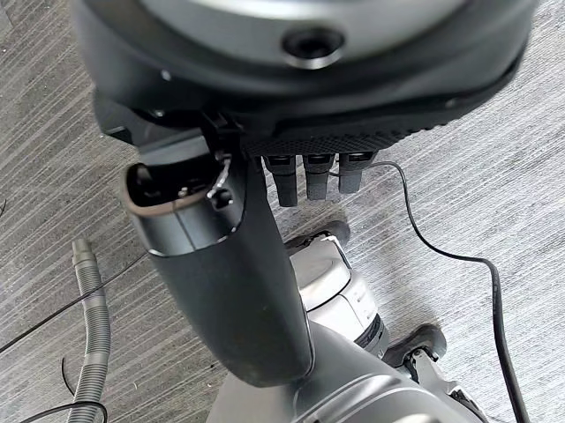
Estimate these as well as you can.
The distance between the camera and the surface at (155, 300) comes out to 639 millimetres.
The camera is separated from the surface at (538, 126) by 522 millimetres.
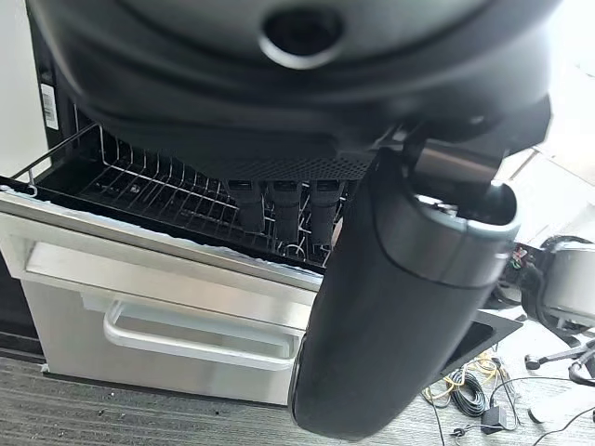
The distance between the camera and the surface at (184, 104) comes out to 54 millimetres.
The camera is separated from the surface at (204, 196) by 502 millimetres.
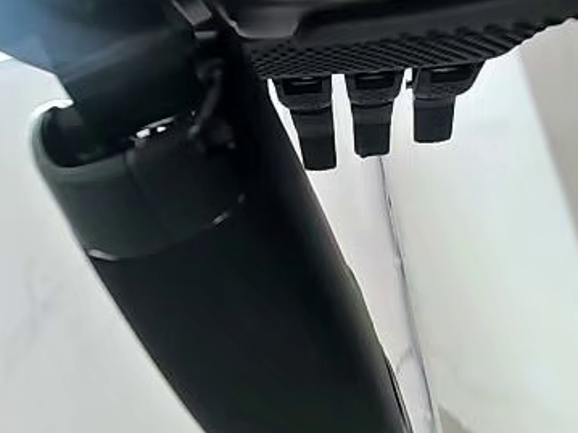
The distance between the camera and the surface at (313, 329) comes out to 77 millimetres.
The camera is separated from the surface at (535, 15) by 57 millimetres.
